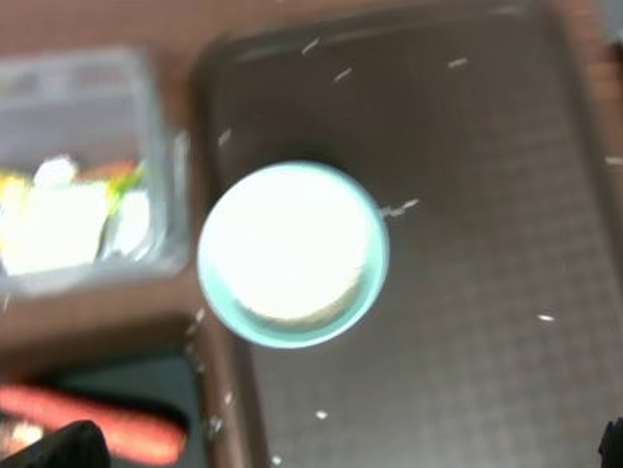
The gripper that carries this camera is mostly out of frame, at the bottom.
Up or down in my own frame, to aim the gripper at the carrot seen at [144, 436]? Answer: down
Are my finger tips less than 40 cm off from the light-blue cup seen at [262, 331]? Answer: Yes.
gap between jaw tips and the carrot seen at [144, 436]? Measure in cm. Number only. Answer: 29.1
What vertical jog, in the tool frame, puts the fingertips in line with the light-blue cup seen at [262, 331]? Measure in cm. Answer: 12.5 down
